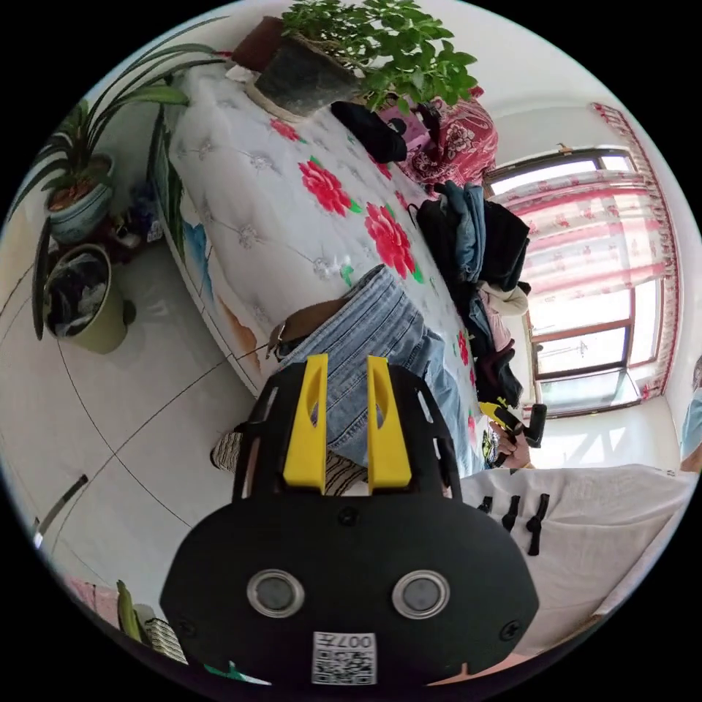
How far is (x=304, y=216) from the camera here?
12.34 inches

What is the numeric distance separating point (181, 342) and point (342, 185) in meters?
1.054

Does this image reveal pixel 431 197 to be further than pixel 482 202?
Yes

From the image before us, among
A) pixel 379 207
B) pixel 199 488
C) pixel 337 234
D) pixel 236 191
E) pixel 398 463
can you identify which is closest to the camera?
pixel 398 463

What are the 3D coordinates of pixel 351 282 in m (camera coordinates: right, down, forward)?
(-0.002, -0.140, 0.376)

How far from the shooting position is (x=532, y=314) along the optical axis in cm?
216.2

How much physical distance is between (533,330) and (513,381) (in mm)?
2120

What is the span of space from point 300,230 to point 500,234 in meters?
0.932

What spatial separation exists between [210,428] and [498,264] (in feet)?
5.553

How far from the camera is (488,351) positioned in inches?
42.57

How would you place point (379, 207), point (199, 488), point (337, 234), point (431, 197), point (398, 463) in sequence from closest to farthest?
point (398, 463) < point (337, 234) < point (379, 207) < point (199, 488) < point (431, 197)

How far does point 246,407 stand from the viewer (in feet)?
3.551

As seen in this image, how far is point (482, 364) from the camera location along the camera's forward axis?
106.6 cm

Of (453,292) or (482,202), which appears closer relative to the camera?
(482,202)

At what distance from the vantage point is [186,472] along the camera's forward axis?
2.465 ft

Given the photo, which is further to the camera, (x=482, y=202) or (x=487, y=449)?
(x=487, y=449)

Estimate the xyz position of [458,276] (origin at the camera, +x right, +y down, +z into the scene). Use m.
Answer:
(0.522, -0.396, 0.901)

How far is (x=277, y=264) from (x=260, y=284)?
0.050 metres

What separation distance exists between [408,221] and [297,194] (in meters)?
0.571

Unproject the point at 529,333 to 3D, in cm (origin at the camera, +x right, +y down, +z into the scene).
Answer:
(246.5, -33.1, 224.4)

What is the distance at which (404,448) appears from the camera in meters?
0.071

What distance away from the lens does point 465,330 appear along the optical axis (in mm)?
1079

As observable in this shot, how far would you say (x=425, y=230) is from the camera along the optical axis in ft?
2.623
